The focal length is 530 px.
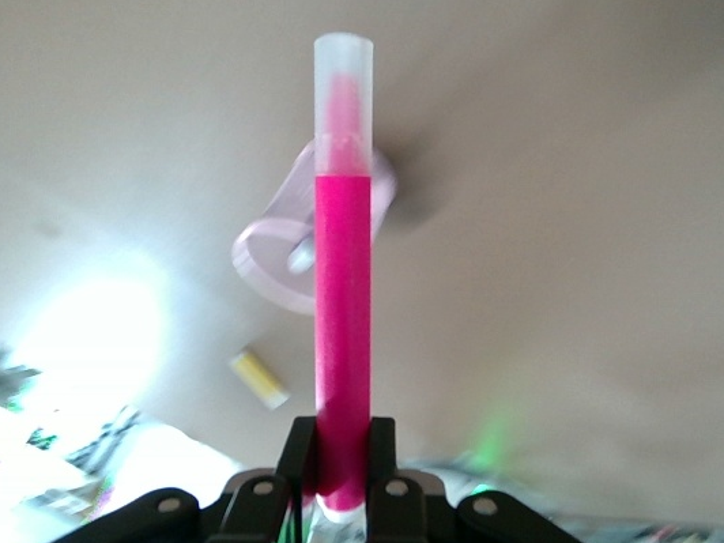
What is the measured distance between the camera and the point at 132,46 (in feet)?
1.316

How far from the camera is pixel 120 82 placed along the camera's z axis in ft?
1.426

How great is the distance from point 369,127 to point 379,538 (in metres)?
0.097

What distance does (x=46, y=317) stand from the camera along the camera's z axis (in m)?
0.971

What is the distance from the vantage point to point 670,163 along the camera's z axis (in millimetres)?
320

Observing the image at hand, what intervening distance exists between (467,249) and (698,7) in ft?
0.784

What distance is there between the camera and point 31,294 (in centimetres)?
90.2

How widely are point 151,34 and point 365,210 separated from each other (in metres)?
0.331

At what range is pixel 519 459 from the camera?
745 millimetres

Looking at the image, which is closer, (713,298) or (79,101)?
(713,298)

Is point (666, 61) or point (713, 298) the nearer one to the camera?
point (666, 61)

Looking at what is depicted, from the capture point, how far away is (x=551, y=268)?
0.429m

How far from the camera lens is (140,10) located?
1.218ft

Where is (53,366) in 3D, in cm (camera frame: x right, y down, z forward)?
(-70.5, 21.8, 122.9)

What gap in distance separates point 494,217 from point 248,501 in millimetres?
332

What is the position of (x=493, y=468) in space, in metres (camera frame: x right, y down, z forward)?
(0.202, 0.303, 0.806)

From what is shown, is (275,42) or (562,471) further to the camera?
(562,471)

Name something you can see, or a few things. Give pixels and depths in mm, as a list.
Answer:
- pink pen (344, 271): 139 mm
- holder (285, 236): 374 mm
